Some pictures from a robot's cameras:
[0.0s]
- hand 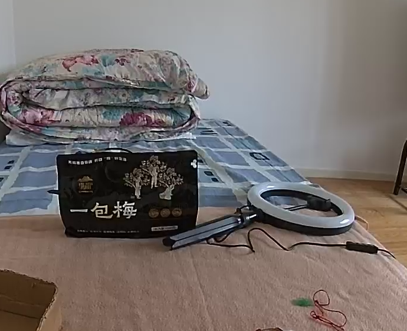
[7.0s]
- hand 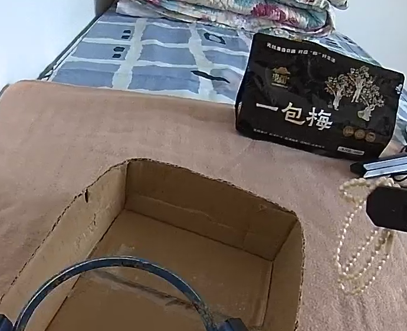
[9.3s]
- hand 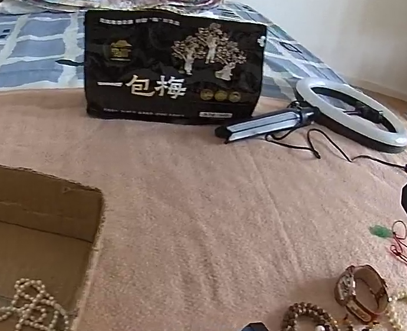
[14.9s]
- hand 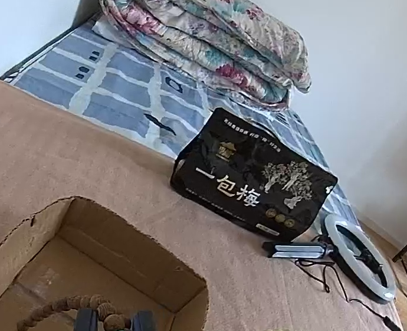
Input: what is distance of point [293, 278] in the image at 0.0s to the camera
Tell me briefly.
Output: Roughly 553mm from the viewpoint.
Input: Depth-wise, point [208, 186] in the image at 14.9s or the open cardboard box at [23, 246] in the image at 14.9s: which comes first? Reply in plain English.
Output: The open cardboard box at [23, 246] in the image at 14.9s, it seems.
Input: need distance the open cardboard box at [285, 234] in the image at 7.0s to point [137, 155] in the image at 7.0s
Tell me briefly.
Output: Roughly 206mm in a straight line.
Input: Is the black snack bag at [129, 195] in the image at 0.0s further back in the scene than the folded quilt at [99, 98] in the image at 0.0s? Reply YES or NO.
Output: NO.
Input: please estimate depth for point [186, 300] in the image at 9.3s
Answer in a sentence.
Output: It's about 285mm away.
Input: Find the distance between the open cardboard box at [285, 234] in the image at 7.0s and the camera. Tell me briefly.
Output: Looks like 313mm.
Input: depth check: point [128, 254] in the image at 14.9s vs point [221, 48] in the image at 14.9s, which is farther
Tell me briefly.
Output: Farther: point [221, 48] in the image at 14.9s
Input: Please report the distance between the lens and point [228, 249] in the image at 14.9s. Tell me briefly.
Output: Depth: 523mm.
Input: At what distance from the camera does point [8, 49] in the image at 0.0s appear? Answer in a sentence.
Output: The depth is 1383mm.
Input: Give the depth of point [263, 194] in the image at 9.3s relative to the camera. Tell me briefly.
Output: Looks like 422mm.
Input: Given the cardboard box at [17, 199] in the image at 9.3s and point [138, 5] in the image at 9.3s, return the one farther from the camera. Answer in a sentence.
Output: I think point [138, 5] in the image at 9.3s.
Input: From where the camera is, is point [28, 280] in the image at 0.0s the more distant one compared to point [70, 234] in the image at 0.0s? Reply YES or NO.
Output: NO.
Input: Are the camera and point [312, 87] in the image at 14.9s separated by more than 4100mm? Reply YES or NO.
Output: NO.
